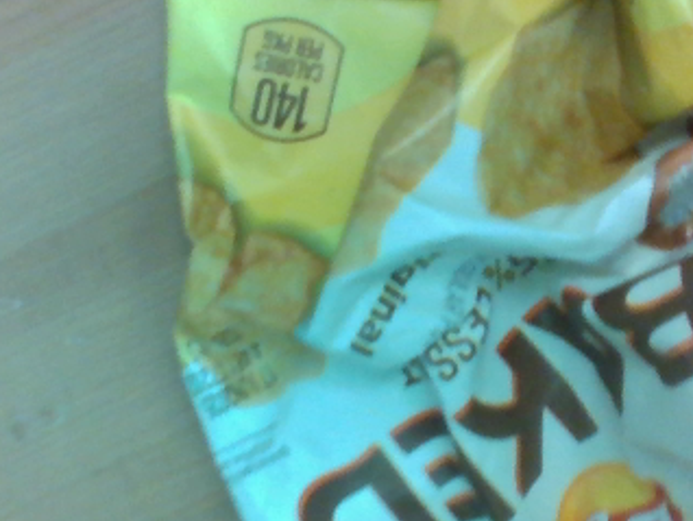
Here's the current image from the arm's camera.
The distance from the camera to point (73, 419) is 9.3 inches.
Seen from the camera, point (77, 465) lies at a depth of 9.3 inches.
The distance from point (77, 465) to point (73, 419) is 0.3 inches.
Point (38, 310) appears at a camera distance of 9.1 inches.
